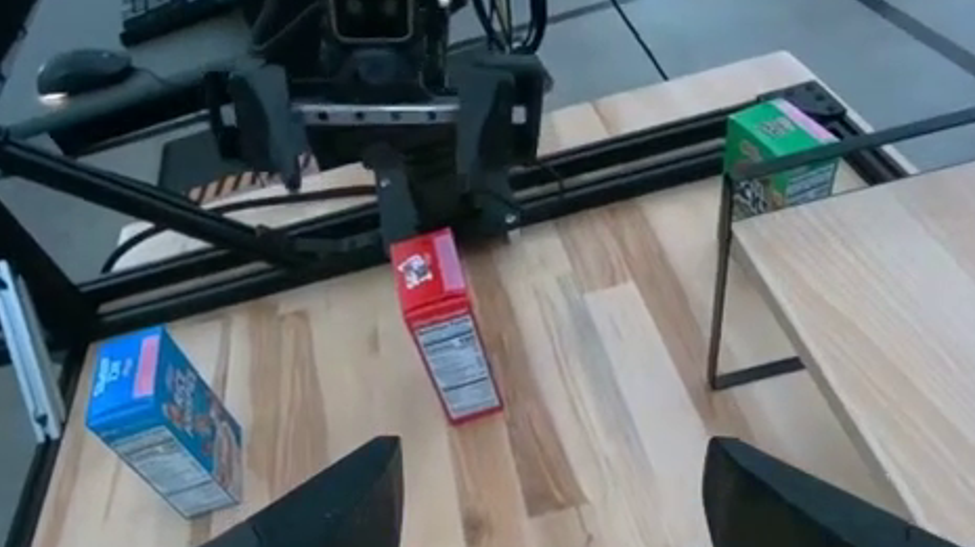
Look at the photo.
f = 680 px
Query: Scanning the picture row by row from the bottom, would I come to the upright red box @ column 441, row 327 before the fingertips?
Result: No.
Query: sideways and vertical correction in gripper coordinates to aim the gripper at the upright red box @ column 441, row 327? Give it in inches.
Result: The gripper should go 1.8 in to the left and 3.2 in down.
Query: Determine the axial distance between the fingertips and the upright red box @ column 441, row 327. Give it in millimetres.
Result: 311 mm forward.
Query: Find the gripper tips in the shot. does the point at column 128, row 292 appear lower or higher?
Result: In the shot, the point at column 128, row 292 appears higher than the gripper tips.
